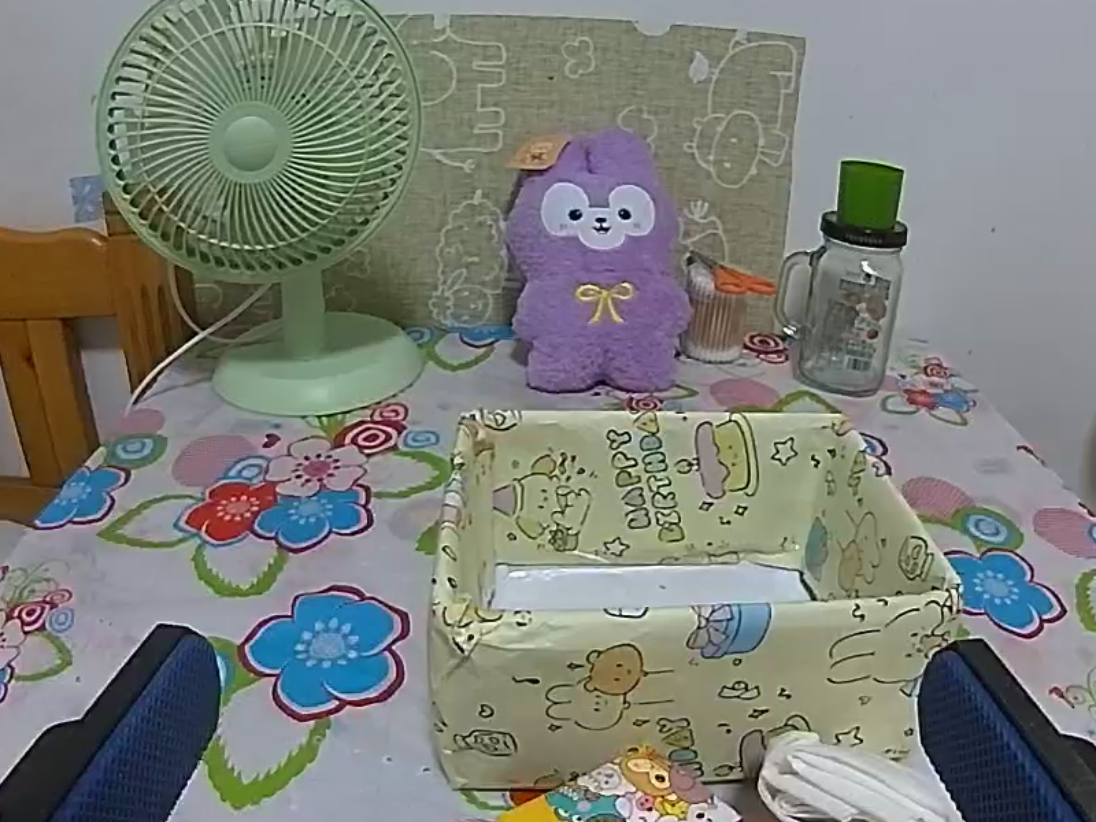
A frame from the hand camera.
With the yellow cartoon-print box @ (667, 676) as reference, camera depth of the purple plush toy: farther.
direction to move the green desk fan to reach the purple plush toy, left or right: right
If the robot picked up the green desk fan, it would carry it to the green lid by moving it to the right in the frame.
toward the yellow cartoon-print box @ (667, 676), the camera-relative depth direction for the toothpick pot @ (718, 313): closer
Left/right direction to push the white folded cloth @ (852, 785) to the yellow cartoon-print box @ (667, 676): left.
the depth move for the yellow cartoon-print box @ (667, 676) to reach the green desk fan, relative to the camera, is farther
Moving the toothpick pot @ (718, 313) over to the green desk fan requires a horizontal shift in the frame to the left.
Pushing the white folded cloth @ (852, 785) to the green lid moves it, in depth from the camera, farther
